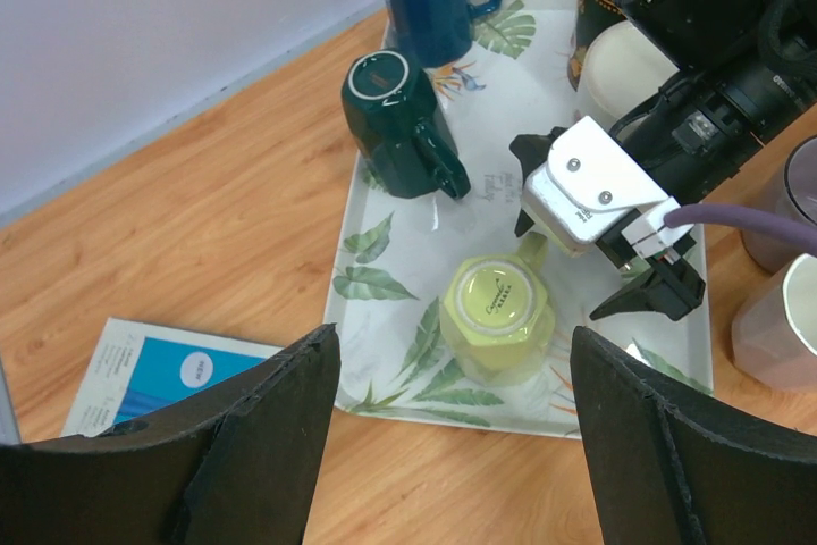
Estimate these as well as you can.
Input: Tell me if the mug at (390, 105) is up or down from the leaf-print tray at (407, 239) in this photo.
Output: Up.
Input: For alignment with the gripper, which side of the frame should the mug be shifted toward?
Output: Right.
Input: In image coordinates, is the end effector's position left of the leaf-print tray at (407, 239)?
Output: No.
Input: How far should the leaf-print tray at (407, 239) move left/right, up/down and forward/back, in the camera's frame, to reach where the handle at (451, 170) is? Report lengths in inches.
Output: Right by 2 inches, up by 2 inches and back by 2 inches.
